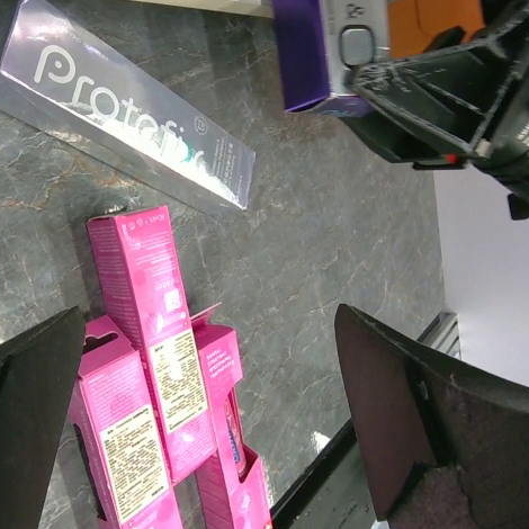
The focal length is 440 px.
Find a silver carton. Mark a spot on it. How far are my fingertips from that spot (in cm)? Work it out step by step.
Where the fingertips would meet: pixel (208, 317), depth ≈ 14.9 cm
Silver carton: pixel (53, 75), depth ≈ 19.9 cm
Forward = object depth − fingertip depth = 19.9 − 14.9 = 5.0 cm
Right of the fingertips ≈ -7.1 cm
Down from the fingertips ≈ -10.4 cm
Straight-line distance = √(forward² + right² + down²) = √(5.0² + (-7.1)² + (-10.4)²) = 13.5 cm
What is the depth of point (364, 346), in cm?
11.9
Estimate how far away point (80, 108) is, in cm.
20.9
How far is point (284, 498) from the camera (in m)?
0.40
